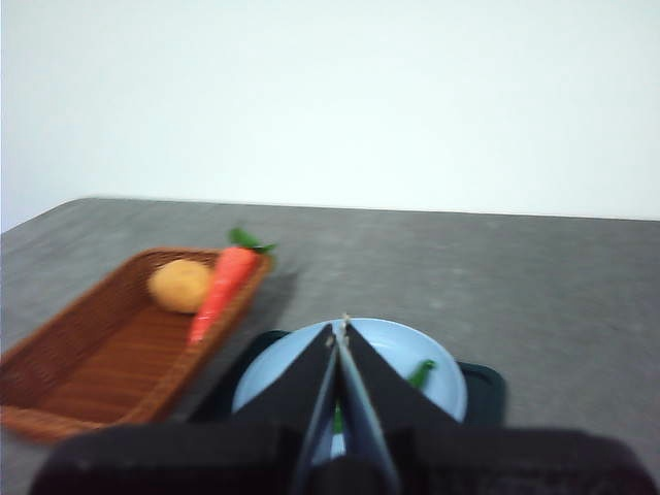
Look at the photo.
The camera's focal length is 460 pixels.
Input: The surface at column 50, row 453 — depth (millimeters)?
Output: 413
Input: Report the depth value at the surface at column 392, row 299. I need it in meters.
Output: 0.574
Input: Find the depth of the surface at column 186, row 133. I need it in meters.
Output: 0.861
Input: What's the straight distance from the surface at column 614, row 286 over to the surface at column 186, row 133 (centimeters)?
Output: 72.6
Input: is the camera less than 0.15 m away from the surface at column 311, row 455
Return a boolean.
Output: True
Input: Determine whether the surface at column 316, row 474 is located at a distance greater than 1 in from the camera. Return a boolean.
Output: True
